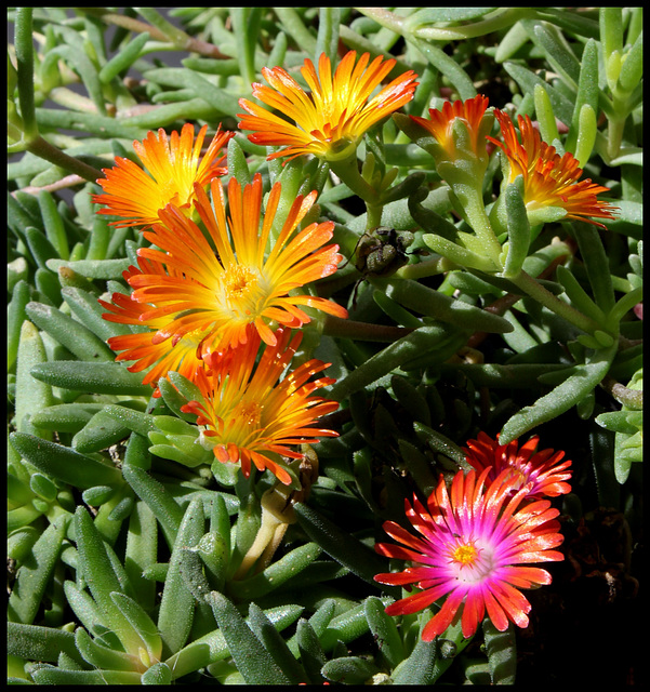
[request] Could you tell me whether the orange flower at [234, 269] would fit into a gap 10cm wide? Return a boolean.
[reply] True
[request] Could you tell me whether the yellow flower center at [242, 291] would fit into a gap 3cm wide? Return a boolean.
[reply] True
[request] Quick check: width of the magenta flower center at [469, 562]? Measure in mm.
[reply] 11mm.
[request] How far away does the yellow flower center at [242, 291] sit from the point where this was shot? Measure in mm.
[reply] 266mm.
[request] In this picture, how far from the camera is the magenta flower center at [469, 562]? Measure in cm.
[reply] 26.4cm.
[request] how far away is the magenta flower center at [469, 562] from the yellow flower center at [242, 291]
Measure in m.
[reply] 0.081m.
